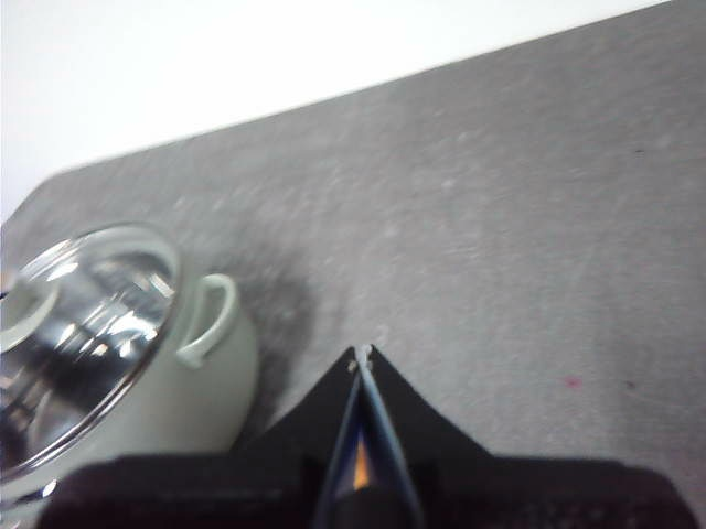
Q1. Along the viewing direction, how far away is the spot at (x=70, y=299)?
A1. The spot at (x=70, y=299) lies at roughly 0.450 m from the camera.

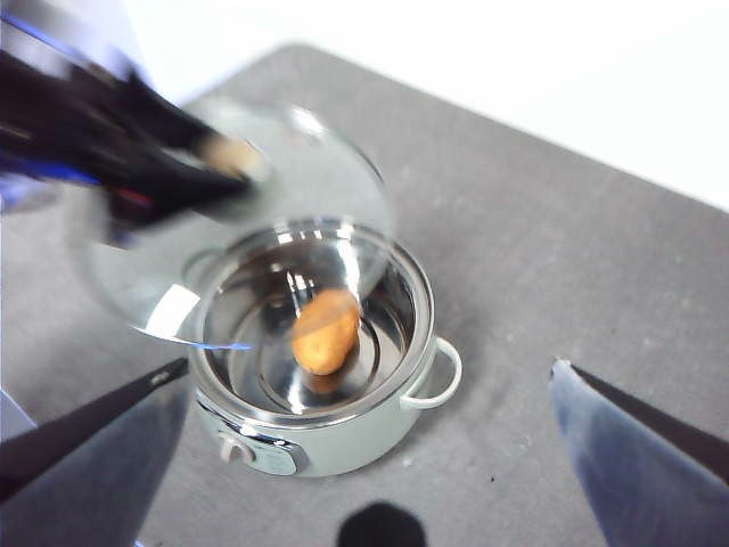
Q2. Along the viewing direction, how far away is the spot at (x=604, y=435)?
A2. The spot at (x=604, y=435) lies at roughly 0.107 m from the camera.

